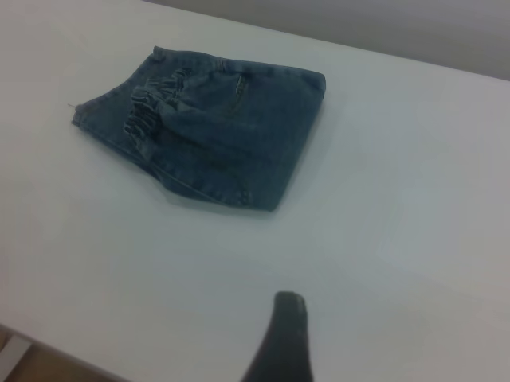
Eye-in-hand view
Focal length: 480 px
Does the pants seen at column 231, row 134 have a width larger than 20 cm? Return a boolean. True
